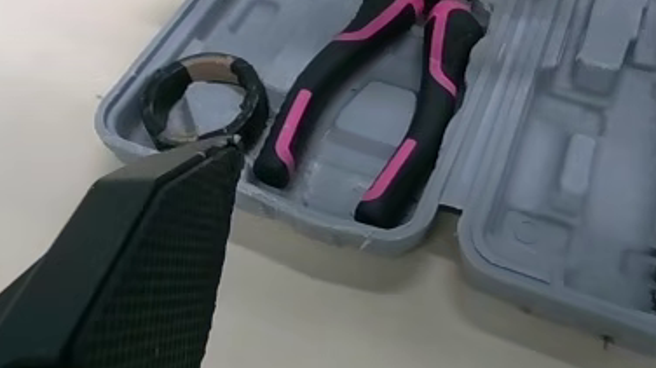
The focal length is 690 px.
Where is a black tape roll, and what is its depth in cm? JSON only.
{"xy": [225, 70], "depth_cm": 24.6}
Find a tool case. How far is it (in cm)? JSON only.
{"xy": [571, 136], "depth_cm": 23.9}
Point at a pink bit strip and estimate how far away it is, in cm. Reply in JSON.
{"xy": [409, 145], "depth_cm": 22.5}
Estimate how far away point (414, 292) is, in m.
0.212
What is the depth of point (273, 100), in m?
0.248
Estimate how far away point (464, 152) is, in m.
0.227
